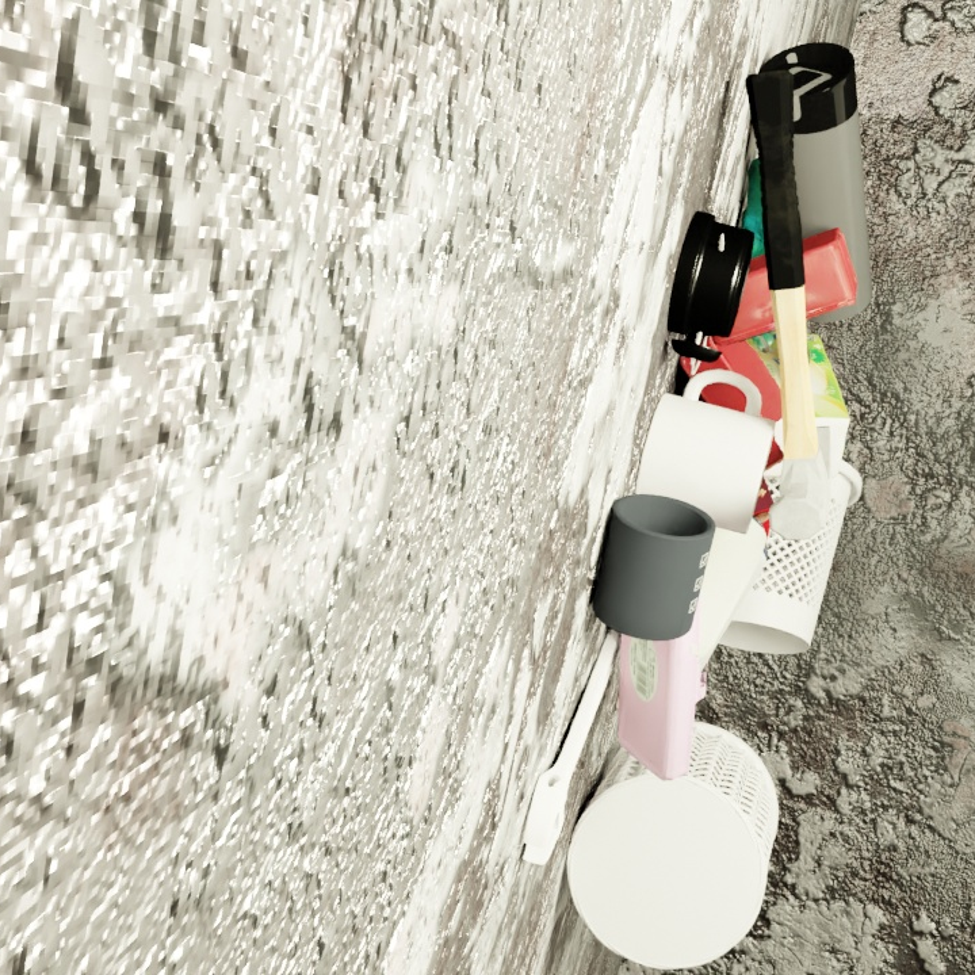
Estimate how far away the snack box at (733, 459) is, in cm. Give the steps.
Edges: (728, 408), (729, 531)
Actual span across the line of sight ≈ 12.5 cm
Apparent span = √((729 - 728)² + (531 - 408)²) = 123 px
Focal length ≈ 1240 px
Distance = focal length × actual span / apparent span = 1240 × 12.5 / 123 = 126.0 cm
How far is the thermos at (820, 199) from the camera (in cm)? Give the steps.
Edges: (800, 45), (862, 311)
Actual span across the line of sight ≈ 24.7 cm
Apparent span = √((862 - 800)² + (311 - 45)²) = 273 px
Distance = focal length × actual span / apparent span = 1240 × 24.7 / 273 = 112.2 cm
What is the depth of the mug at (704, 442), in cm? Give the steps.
Edges: (730, 372), (693, 506)
Actual span across the line of sight ≈ 10.9 cm
Apparent span = √((730 - 693)² + (506 - 372)²) = 139 px
Distance = focal length × actual span / apparent span = 1240 × 10.9 / 139 = 97.2 cm
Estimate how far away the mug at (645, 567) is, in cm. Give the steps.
Edges: (667, 497), (634, 637)
Actual span across the line of sight ≈ 10.0 cm
Apparent span = √((667 - 634)² + (637 - 497)²) = 144 px
Distance = focal length × actual span / apparent span = 1240 × 10.0 / 144 = 86.1 cm
